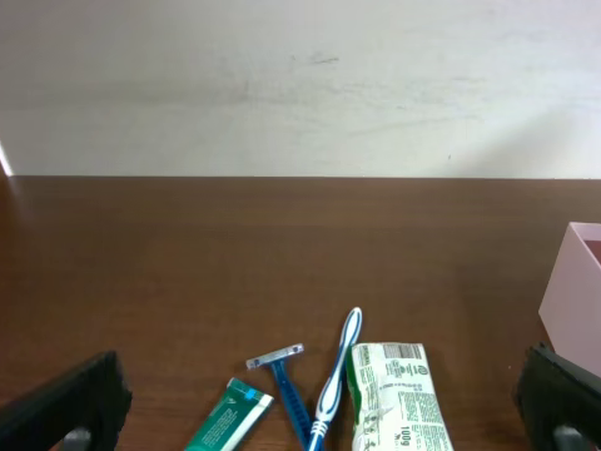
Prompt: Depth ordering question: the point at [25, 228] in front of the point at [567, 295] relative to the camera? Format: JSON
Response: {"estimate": false}

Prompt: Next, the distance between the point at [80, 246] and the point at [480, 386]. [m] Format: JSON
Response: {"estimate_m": 0.44}

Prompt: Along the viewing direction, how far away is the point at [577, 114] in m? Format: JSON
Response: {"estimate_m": 0.54}

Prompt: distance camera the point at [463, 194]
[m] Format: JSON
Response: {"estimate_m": 0.56}

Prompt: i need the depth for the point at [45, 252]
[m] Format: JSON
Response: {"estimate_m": 0.48}

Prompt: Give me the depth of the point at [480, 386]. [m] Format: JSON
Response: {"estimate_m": 0.29}

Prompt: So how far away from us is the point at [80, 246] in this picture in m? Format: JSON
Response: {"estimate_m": 0.49}

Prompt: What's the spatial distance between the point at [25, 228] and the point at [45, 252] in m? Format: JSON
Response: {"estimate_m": 0.08}

